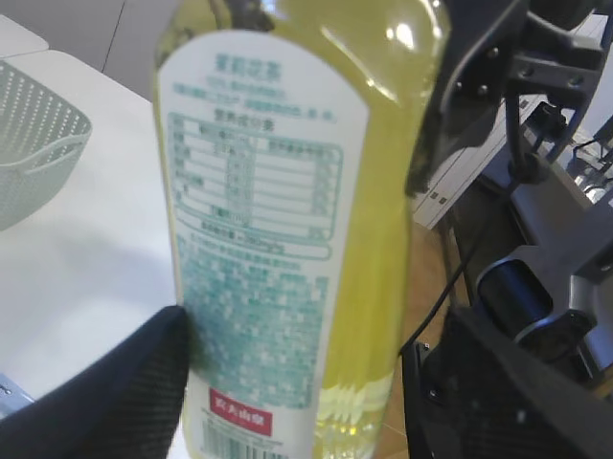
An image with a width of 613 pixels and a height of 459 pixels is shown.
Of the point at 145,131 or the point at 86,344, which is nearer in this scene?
the point at 86,344

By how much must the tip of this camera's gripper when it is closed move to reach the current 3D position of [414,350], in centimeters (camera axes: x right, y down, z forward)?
(12.1, 12.5, 42.2)

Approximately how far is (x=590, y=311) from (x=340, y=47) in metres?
0.41

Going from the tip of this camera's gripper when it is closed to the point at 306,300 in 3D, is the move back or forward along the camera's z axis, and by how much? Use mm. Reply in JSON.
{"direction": "back", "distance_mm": 20}

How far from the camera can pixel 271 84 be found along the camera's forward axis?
3.20 inches

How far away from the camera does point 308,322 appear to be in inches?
4.05

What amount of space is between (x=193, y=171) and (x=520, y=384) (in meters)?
0.07

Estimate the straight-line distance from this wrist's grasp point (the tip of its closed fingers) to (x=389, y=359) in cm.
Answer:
2.1

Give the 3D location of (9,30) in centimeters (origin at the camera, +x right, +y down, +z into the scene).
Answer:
(-45.1, -28.0, 72.0)

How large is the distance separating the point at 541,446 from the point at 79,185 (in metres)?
0.53

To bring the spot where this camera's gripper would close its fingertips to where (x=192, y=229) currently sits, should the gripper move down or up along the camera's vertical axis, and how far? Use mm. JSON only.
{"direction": "up", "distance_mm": 28}

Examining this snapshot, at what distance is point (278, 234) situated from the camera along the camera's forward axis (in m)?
0.09

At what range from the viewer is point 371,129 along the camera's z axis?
83 millimetres

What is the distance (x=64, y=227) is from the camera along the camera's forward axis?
0.46m

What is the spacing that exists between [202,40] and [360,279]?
5.6 centimetres

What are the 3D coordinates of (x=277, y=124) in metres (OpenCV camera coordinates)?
(-0.005, -0.016, 0.084)

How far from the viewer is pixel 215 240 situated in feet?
0.33

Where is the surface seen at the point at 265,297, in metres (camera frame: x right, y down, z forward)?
(-0.009, 0.018, 0.101)

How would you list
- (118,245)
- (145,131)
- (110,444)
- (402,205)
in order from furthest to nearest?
(145,131) → (118,245) → (402,205) → (110,444)

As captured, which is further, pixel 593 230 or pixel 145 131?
pixel 145 131

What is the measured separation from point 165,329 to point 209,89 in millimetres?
52

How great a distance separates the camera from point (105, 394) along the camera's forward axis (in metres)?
0.08

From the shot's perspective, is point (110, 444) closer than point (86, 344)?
Yes

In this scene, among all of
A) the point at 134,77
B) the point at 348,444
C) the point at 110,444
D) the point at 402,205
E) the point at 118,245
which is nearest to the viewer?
the point at 110,444

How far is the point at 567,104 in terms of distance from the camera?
155mm

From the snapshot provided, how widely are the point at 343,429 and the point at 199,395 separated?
3.9 cm

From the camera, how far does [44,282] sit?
15.84 inches
